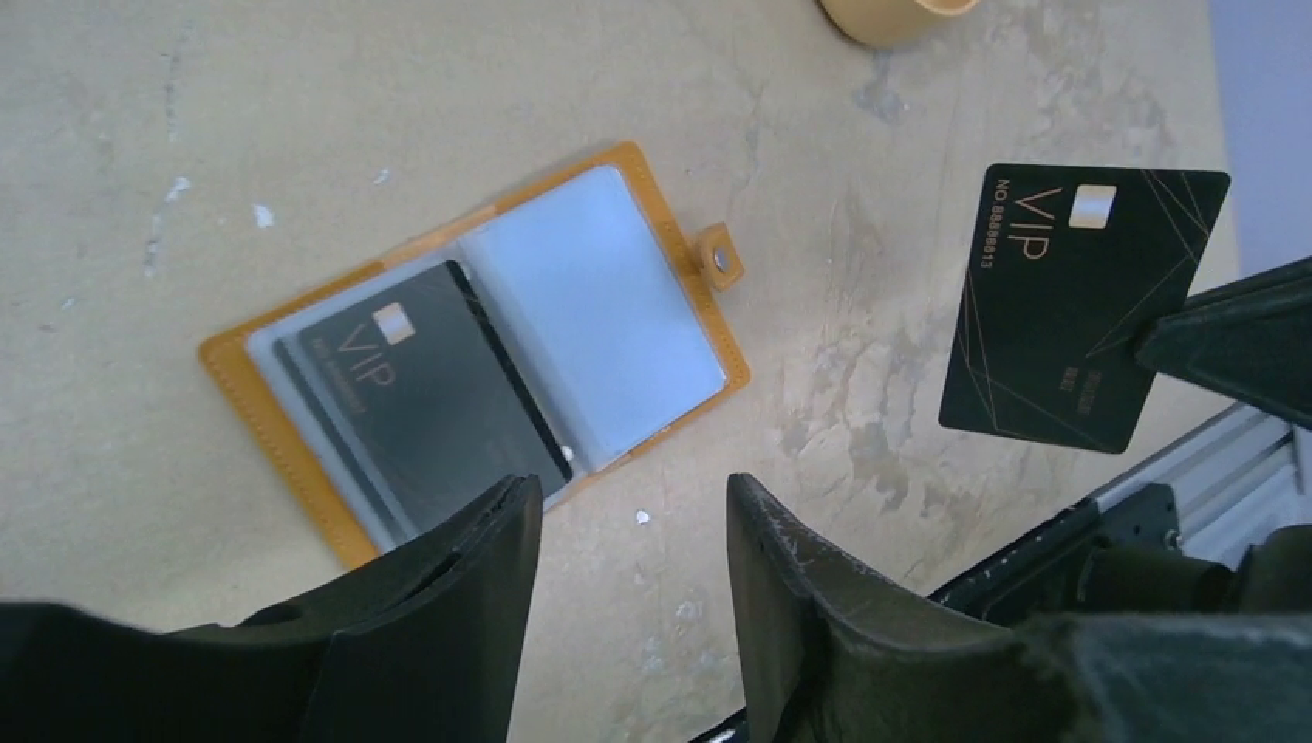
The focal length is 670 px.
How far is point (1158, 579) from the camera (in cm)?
34.4
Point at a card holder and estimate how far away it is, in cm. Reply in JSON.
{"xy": [594, 282], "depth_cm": 23.5}
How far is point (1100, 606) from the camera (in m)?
0.359
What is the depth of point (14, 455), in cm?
17.2
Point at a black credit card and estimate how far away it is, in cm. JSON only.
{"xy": [1091, 232], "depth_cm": 17.1}
